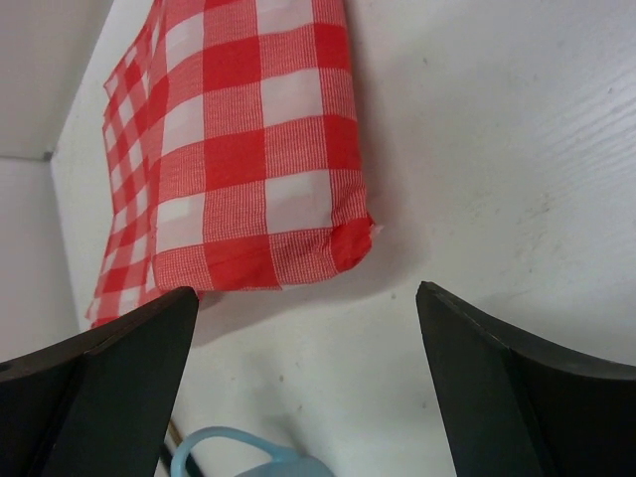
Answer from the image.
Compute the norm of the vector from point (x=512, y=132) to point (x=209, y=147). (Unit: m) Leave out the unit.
0.149

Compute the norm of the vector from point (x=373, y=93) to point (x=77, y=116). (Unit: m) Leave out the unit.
0.585

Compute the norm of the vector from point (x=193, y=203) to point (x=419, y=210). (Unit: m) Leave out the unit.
0.120

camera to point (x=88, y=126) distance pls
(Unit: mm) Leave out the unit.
585

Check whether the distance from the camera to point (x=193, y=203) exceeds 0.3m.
no

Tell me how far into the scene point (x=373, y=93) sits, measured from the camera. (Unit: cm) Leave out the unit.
23.1

